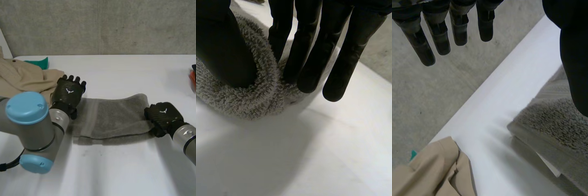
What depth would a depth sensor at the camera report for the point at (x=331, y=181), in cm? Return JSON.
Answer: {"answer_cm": 14.0}
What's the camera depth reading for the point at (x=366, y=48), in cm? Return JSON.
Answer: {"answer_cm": 61.8}
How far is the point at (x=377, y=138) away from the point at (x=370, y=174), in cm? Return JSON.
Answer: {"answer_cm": 7.5}
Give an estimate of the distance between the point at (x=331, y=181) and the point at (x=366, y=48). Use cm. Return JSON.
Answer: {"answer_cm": 59.4}
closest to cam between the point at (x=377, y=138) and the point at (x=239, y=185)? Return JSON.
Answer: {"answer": "point at (x=239, y=185)"}
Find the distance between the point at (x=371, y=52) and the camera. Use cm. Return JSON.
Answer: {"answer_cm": 61.2}
